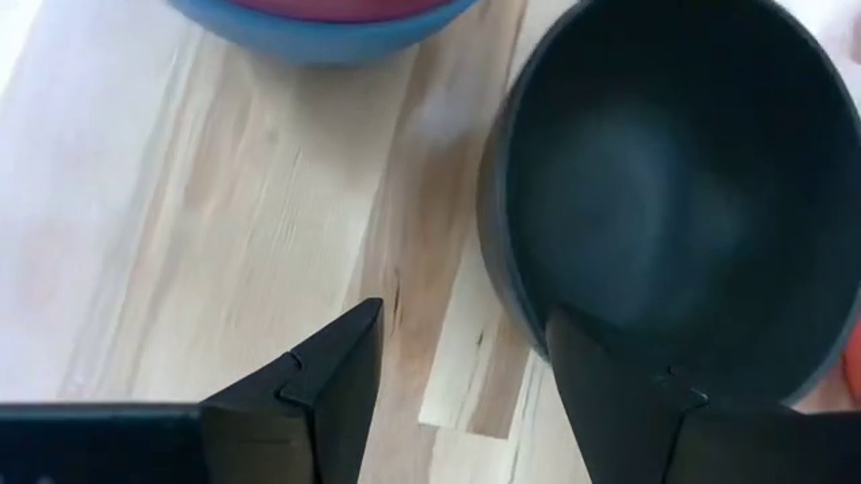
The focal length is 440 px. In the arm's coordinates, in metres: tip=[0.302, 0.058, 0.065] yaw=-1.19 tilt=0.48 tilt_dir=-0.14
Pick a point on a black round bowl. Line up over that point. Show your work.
Black round bowl: pixel (670, 190)
Where the gripper would land: (409, 302)
Error right in the picture ≈ 0.118 m
Error up in the picture ≈ 0.051 m
Picture right, in the arm's axes = (cos(yaw), sin(yaw)) = (cos(-1.19), sin(-1.19)) = (0.372, -0.928)
Picture up, in the arm's axes = (-sin(yaw), cos(yaw)) = (0.928, 0.372)
Move = error right × picture right + error up × picture up = 0.118 × (0.372, -0.928) + 0.051 × (0.928, 0.372) = (0.091, -0.091) m
New position = tip + move = (0.302, 0.058) + (0.091, -0.091) = (0.393, -0.033) m
Length of the move = √(0.091² + (-0.091)²) = 0.129 m
Lined up before the move (within 0.02 m)? 0.129 ≥ 0.02, so no
